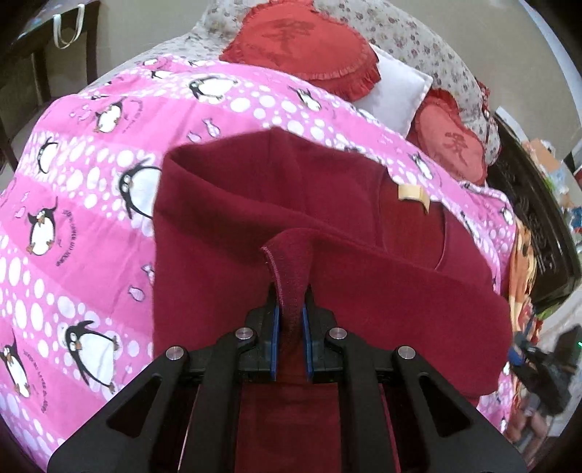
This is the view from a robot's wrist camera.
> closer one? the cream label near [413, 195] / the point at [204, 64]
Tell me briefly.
Should be the cream label near [413, 195].
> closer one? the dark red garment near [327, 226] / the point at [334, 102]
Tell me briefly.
Should be the dark red garment near [327, 226].
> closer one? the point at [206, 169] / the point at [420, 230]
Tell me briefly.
Should be the point at [206, 169].
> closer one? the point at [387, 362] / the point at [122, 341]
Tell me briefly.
Should be the point at [387, 362].
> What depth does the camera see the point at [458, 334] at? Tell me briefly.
Maybe 5.8 inches.
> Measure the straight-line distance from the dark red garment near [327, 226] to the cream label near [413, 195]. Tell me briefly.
Approximately 4.4 inches.
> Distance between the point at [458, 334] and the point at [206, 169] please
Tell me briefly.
Around 9.8 inches.
